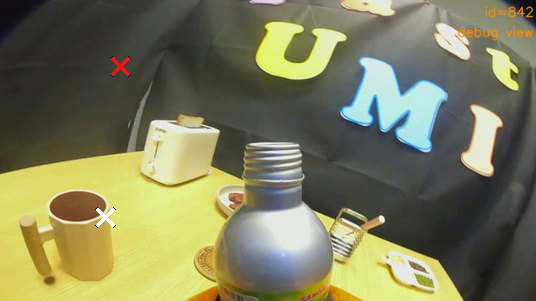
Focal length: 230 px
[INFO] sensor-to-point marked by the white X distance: 0.21 m.
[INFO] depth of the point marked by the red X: 0.86 m.
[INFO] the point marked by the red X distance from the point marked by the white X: 1.02 m.
